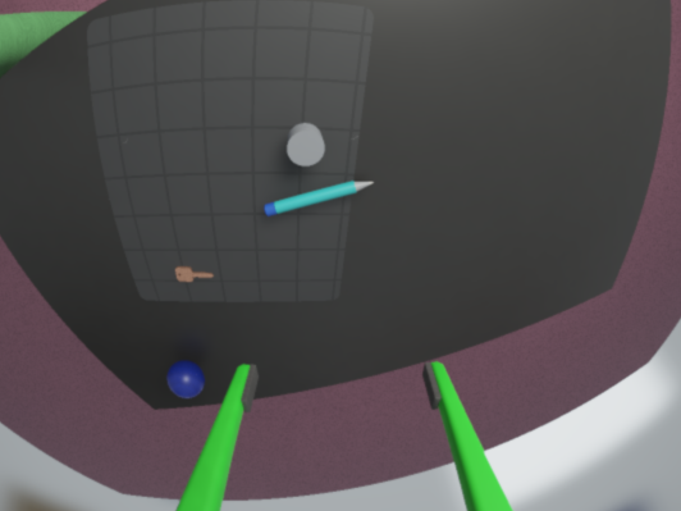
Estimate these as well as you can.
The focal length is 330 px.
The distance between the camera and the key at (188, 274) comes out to 0.404 metres.
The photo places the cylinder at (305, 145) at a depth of 0.301 metres.
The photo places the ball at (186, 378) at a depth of 0.473 metres.
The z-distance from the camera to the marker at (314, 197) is 0.354 metres.
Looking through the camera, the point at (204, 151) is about 0.316 metres away.
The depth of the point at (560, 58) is 0.292 metres.
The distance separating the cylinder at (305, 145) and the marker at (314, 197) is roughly 0.068 metres.
